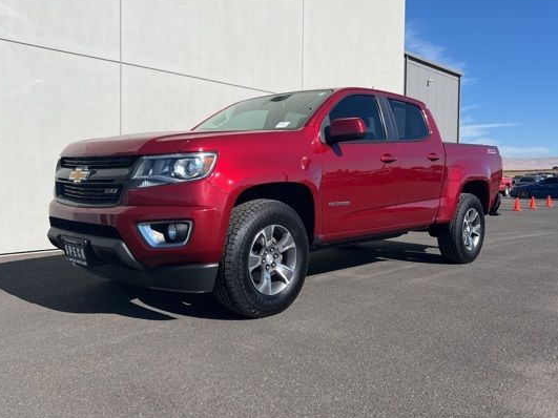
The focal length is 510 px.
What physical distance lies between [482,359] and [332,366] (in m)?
0.94

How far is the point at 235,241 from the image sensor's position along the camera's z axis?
362 cm

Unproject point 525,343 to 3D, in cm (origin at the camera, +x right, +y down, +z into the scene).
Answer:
(165, 90, 351)

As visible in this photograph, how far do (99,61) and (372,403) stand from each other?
6.81m

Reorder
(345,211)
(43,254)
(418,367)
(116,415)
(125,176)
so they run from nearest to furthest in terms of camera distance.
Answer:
1. (116,415)
2. (418,367)
3. (125,176)
4. (345,211)
5. (43,254)

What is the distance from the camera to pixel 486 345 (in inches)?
137

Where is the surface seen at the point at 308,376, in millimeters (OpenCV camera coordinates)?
(163, 932, 2898)

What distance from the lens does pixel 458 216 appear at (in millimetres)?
6198

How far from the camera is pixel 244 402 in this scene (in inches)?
102

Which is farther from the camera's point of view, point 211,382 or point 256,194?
point 256,194

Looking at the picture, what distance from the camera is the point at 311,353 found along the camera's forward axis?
324cm

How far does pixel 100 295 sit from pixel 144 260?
140cm

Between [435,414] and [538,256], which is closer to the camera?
[435,414]

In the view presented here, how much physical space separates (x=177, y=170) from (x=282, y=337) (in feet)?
4.40

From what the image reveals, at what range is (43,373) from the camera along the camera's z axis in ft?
9.56

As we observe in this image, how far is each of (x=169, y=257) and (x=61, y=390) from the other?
3.46 feet

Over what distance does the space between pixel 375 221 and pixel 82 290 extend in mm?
2842

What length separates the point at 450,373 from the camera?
2.98 m

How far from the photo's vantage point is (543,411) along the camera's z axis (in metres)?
2.55

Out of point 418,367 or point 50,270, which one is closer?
point 418,367

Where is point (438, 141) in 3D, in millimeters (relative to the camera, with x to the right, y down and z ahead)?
(1839, -783, 5967)

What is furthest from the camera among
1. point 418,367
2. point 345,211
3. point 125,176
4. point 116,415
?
point 345,211

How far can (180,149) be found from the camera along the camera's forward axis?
3.48m
